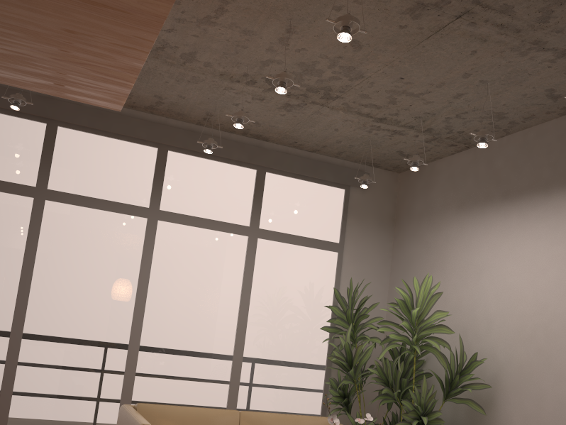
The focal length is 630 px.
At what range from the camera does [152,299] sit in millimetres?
5816

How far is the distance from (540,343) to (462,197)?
1682 millimetres

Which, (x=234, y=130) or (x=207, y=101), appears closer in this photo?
(x=207, y=101)

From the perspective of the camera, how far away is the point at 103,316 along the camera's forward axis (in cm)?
562

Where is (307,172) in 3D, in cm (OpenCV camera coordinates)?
(25, -41, 657)

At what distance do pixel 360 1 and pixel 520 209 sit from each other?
2.43 m

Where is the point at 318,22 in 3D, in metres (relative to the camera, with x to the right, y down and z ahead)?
(0.22, -1.18, 3.99)

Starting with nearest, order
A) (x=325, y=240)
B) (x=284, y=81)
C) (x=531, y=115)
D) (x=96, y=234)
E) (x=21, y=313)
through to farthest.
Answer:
1. (x=284, y=81)
2. (x=531, y=115)
3. (x=21, y=313)
4. (x=96, y=234)
5. (x=325, y=240)

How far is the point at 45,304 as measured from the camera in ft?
17.9

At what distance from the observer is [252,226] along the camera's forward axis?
6.30 meters

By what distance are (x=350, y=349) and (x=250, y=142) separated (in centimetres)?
232

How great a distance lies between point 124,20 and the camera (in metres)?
2.56

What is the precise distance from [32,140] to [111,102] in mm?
2441

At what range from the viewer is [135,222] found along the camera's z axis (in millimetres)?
5861

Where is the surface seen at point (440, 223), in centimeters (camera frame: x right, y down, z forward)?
(154, 11, 618)

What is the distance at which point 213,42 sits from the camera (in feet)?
14.5

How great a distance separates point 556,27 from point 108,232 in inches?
157

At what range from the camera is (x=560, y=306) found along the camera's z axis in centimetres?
460

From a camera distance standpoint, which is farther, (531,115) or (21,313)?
(21,313)

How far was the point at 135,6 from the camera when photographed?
2.44 meters

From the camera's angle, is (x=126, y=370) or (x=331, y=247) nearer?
(x=126, y=370)

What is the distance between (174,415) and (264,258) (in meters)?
2.14

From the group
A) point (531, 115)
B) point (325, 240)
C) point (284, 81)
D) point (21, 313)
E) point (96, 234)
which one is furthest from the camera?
point (325, 240)
